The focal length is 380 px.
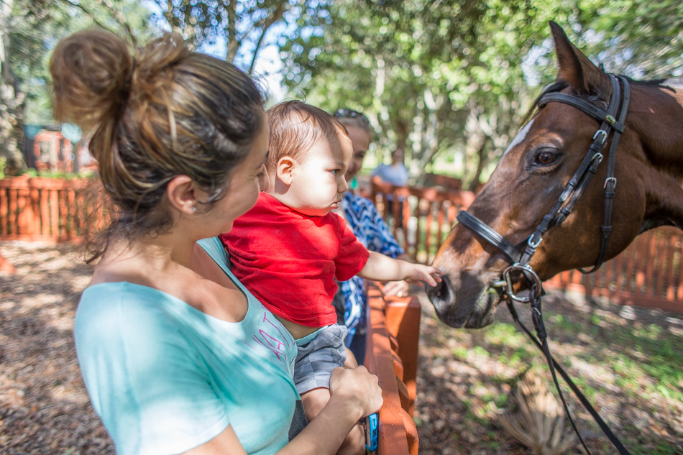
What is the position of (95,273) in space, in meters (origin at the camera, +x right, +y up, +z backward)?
(-0.60, -0.11, -0.92)

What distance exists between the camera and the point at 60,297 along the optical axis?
5.93 meters

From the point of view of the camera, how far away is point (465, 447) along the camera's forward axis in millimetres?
3205

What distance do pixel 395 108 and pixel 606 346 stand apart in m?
20.1

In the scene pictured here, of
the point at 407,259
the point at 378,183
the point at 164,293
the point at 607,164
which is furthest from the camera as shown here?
the point at 378,183

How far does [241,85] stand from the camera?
95cm

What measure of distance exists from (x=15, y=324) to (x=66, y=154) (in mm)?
28976

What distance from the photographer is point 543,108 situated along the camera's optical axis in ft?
7.13

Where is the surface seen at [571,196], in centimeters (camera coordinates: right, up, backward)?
(123, 17, -202)

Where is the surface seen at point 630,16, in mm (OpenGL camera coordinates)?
(3718, 2716, -4855)

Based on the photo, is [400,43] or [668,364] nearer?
[668,364]

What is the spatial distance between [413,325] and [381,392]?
3.77 feet

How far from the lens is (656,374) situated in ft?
14.1

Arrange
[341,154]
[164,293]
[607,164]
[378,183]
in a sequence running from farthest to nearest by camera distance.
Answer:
[378,183] → [607,164] → [341,154] → [164,293]

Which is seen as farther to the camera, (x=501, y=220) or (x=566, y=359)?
(x=566, y=359)

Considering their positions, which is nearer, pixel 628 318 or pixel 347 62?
pixel 628 318

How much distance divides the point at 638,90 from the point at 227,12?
23.9 ft

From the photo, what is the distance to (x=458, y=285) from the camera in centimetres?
218

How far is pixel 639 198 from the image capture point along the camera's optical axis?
2.00 meters

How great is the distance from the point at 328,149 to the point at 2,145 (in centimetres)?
1292

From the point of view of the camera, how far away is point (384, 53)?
53.4 ft

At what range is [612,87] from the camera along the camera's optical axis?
204 cm

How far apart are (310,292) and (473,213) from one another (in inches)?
47.3
